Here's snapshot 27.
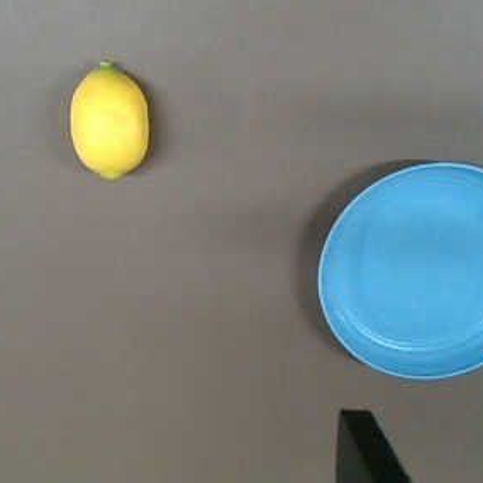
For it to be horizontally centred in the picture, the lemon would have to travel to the right.
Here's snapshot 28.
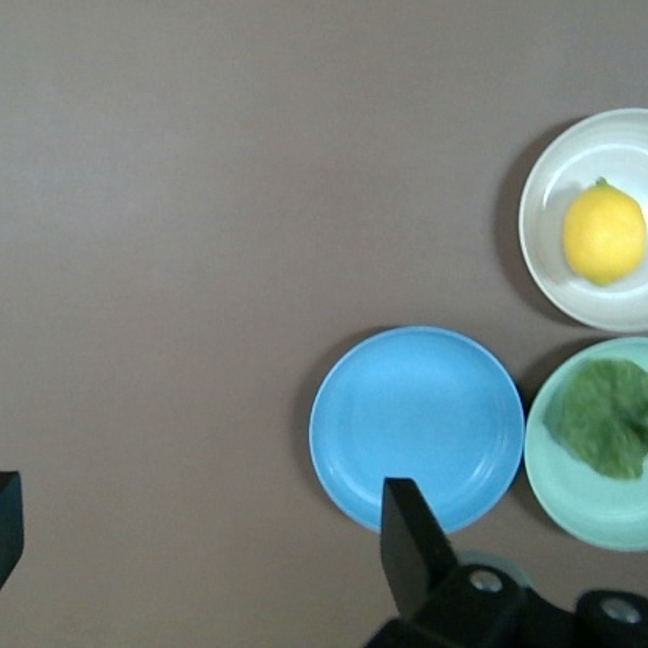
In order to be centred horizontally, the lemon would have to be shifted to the left.
